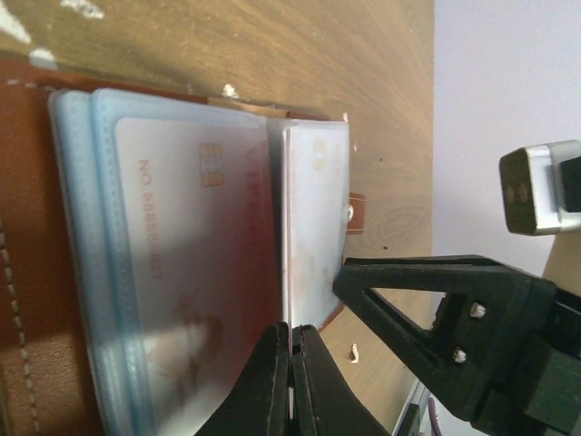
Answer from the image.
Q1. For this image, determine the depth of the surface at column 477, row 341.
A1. 5.7 inches.

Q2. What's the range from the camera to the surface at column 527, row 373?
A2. 5.2 inches.

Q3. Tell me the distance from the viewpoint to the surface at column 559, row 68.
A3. 18.3 inches.

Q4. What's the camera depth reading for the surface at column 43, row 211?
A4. 2.7 inches.

